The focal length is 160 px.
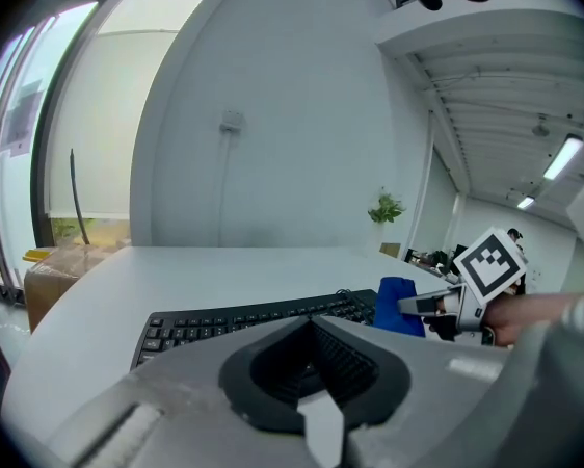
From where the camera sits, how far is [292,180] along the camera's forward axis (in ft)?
2.440

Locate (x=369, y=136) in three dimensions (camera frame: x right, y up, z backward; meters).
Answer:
(0.501, 0.651, -0.865)

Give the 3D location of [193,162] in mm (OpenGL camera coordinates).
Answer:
(-396, 283, -548)

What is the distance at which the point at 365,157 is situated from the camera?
0.895 metres

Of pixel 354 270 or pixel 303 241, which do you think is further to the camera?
pixel 303 241

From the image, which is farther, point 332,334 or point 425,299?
point 425,299

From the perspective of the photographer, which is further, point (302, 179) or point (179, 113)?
point (302, 179)

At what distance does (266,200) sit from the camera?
2.360 ft

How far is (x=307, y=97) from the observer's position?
638mm

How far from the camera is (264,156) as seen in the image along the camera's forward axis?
0.659 metres

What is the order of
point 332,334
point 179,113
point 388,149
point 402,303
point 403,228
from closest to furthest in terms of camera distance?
point 332,334, point 402,303, point 179,113, point 388,149, point 403,228

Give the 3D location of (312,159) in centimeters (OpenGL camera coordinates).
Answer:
(10.0, 38.3, -75.4)

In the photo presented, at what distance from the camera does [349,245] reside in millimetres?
1050

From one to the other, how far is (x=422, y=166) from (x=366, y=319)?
187.1 cm

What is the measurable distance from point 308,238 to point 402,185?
1.047 metres

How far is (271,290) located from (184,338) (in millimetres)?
213

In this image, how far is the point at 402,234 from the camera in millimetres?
1388

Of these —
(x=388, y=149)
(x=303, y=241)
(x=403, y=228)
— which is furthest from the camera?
(x=403, y=228)

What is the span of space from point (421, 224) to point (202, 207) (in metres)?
2.636

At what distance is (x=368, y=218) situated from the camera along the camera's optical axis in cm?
106.3

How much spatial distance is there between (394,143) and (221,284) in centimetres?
143.6

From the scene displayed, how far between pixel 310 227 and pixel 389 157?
85.3 centimetres

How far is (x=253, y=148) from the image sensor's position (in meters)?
0.628
